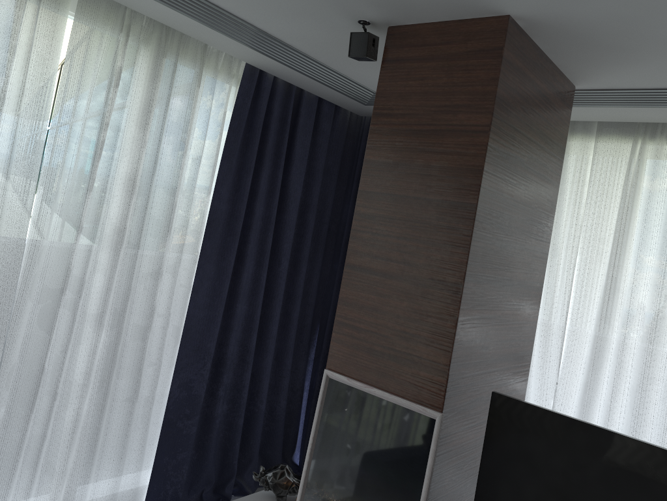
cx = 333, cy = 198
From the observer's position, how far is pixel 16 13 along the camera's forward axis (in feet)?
7.47

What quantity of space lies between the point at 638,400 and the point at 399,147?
72.6 inches

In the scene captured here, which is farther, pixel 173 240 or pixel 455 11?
pixel 173 240

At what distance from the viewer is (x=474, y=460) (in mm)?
2131

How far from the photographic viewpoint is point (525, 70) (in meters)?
2.11

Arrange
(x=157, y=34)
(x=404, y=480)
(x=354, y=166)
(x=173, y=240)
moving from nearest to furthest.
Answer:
(x=404, y=480), (x=157, y=34), (x=173, y=240), (x=354, y=166)

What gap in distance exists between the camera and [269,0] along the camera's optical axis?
7.29 ft

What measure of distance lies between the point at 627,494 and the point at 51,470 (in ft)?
7.84

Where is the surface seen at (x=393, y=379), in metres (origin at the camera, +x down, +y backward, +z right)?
(0.63, -2.01, 0.21)

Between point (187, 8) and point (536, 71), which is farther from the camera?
point (187, 8)

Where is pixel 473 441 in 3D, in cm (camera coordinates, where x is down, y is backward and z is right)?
(89, -210, 51)

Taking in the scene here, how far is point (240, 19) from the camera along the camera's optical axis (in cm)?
249

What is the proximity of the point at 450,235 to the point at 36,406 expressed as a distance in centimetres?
200

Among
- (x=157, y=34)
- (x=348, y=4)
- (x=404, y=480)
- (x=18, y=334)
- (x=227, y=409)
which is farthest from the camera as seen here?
(x=227, y=409)

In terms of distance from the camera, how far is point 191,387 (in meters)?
3.18

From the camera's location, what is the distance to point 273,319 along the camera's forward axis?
359 centimetres

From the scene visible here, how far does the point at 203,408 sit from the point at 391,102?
2187mm

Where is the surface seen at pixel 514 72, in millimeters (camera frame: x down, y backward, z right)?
(-446, -2032, 638)

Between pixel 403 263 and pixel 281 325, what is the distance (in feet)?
6.21

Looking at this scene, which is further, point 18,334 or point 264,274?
point 264,274

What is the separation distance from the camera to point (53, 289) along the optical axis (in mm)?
2531

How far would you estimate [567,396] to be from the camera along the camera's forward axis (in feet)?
10.0

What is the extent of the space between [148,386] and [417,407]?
168 cm
